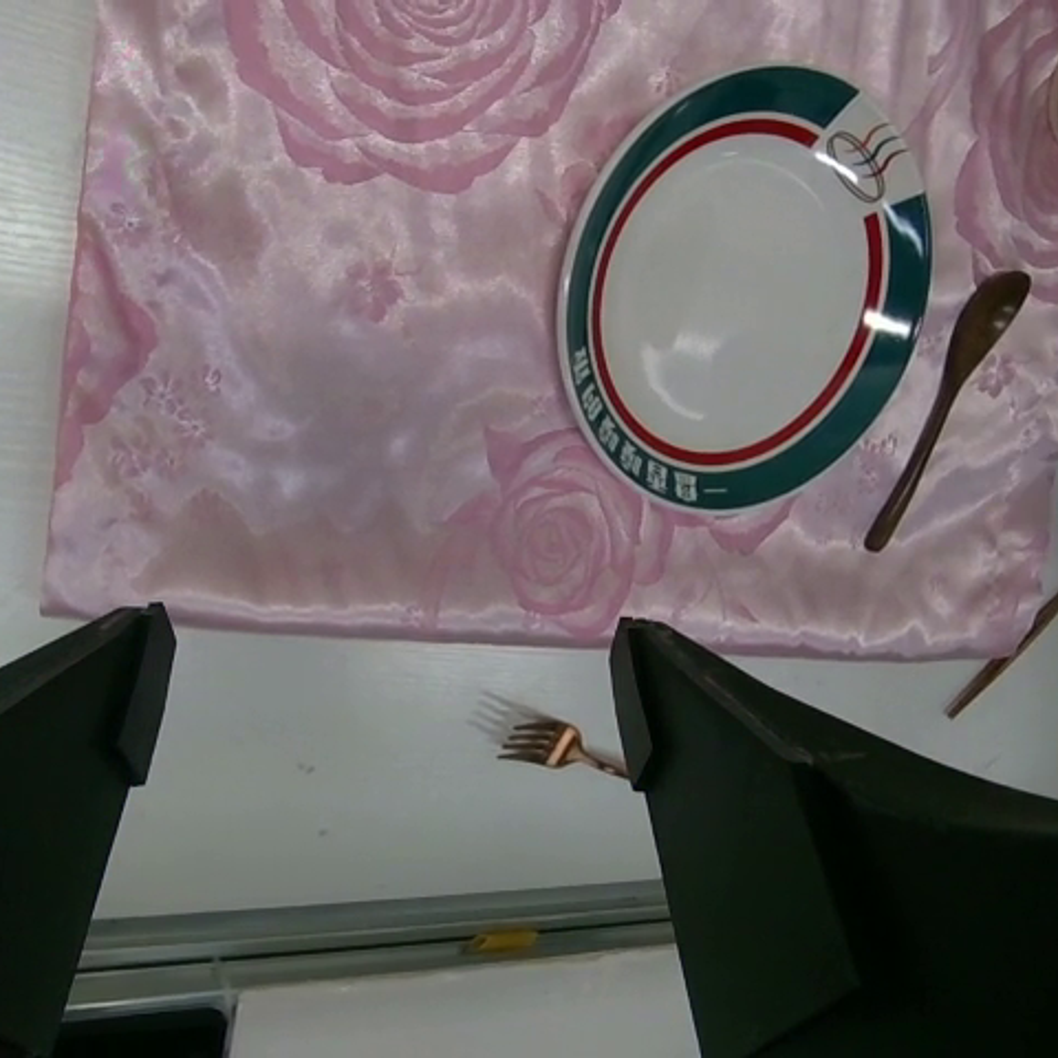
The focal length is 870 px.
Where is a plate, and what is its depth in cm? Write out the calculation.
Location: (746, 287)
Endpoints: (621, 473), (869, 101)
Span in pixels = sqrt((869 - 621)^2 + (473 - 101)^2) = 447 px
Actual span: about 20.3 cm
Depth = focal length * actual span / span in pixels = 870 * 20.3 / 447 = 39.5 cm
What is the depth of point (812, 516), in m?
0.47
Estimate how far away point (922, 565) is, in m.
0.50
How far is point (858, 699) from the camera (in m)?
0.53
